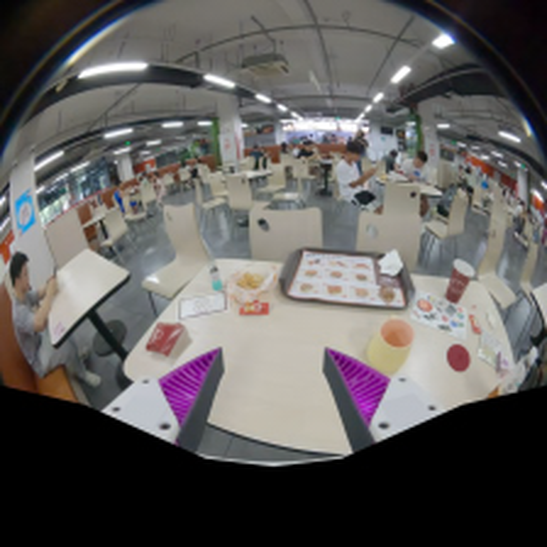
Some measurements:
What is the true 3D distance from pixel (362, 233) to pixel (352, 181)?
1: 178.0 cm
2: 94.0 cm
1

What is the true 3D distance from pixel (250, 452) to pixel (218, 289)?
1: 47.9 cm
2: 24.6 cm
3: 93.5 cm
3

What is the true 3D distance from pixel (440, 211) to pixel (347, 135)?
1: 339.6 cm
2: 597.3 cm
3: 1050.7 cm
2

